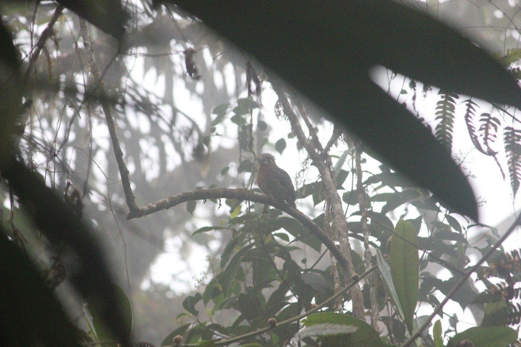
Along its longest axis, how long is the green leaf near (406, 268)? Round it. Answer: 0.3 metres.
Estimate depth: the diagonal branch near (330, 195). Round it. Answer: 2.2 metres.
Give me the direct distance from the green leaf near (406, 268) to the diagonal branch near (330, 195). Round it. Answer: 0.7 metres.
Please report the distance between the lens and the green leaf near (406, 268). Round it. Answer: 1.5 metres.
